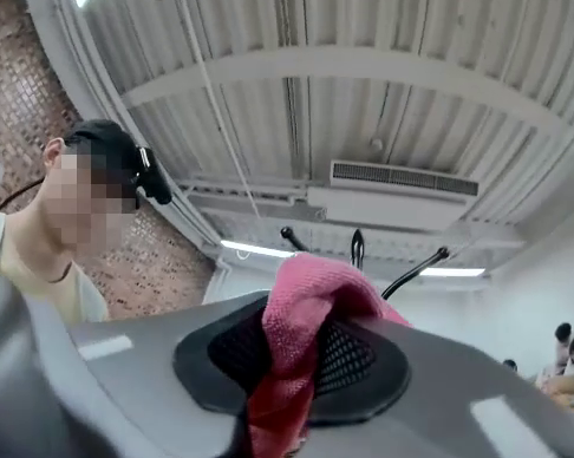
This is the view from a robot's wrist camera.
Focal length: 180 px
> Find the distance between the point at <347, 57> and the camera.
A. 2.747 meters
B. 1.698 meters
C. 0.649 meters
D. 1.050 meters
C
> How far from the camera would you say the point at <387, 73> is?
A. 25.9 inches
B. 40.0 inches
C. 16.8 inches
A
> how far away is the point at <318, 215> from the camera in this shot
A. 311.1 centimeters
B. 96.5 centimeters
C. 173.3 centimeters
C
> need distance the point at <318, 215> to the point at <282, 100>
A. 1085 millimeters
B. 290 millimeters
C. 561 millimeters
A
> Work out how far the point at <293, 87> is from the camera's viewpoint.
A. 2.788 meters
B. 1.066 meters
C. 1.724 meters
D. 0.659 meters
B
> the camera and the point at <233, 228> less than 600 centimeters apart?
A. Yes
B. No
A
